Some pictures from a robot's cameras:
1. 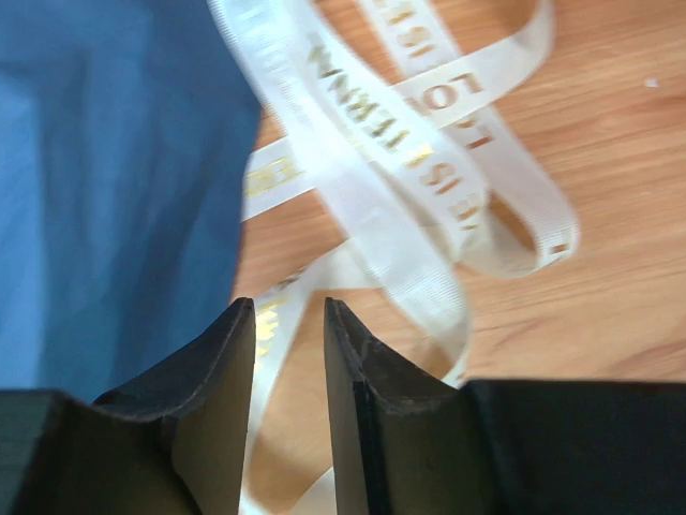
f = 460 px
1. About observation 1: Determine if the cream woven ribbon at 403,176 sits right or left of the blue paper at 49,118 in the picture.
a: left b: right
b: right
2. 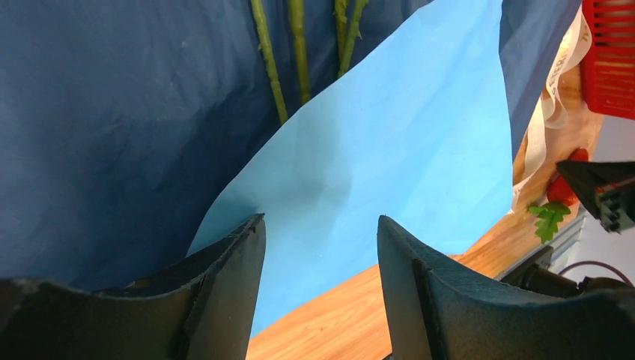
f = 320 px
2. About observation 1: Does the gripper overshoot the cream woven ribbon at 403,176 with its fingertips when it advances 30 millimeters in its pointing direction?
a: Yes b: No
b: No
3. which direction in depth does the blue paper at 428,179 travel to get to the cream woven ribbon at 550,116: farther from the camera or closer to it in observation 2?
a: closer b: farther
b: farther
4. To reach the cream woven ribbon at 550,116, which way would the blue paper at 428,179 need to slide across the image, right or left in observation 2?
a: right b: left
a: right
